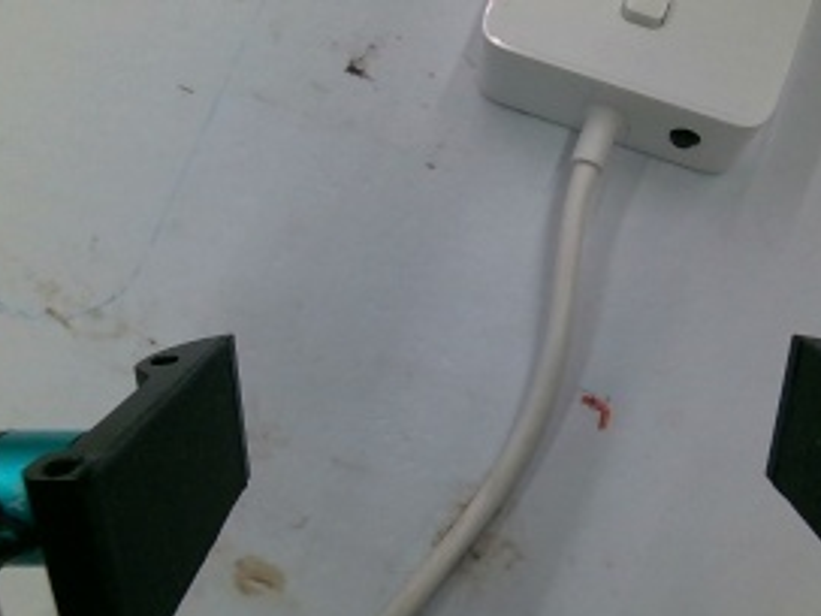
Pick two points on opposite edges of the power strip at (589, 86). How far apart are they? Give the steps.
Physical span ≈ 8.6 cm
Edge pixels: (481, 86), (783, 86)
Span in pixels = 783 − 481 = 302 px
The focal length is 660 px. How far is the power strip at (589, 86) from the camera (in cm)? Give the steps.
Depth = focal length × physical span / span in pixels = 660 × 8.6 / 302 = 18.8 cm
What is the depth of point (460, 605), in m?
0.189
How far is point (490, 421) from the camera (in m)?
0.197
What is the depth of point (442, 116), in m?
0.212
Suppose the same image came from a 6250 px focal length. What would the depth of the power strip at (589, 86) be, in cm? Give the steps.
Depth = focal length × physical span / span in pixels = 6250 × 8.6 / 302 = 178.0 cm
